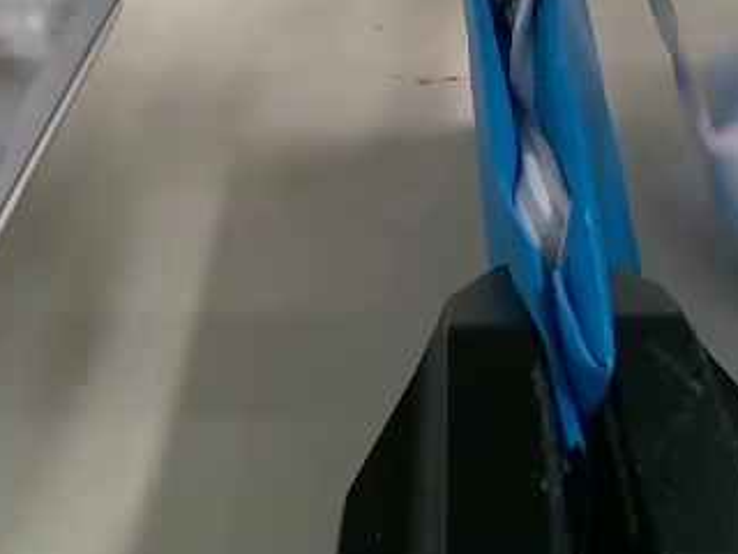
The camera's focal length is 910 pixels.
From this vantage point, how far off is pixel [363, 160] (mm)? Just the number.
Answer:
242
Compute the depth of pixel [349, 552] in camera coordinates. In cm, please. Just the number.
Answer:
6.5
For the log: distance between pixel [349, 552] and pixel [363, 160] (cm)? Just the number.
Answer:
18.4
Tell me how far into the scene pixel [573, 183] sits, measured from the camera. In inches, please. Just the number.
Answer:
3.3
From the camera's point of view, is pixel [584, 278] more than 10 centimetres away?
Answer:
No
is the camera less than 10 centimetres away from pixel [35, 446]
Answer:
No
